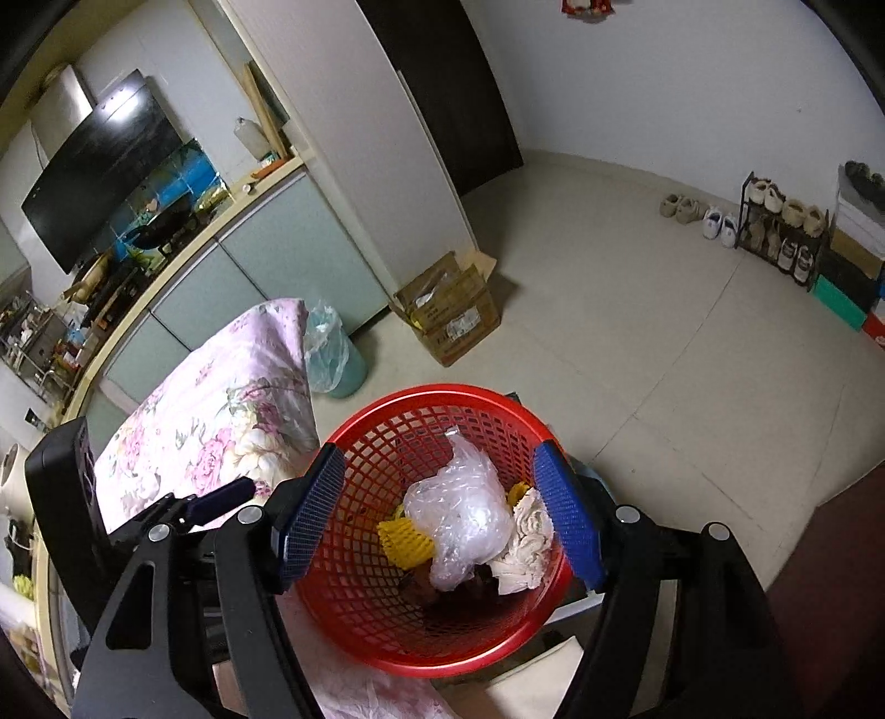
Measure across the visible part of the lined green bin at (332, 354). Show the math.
True size ≈ 34.0 cm
Edge pixels: (328, 305), (341, 398)
Size in pixels = √((341 - 328)² + (398 - 305)²) = 94 px
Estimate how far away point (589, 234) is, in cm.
130.0
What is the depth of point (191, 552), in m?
0.063
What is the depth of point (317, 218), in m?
1.057
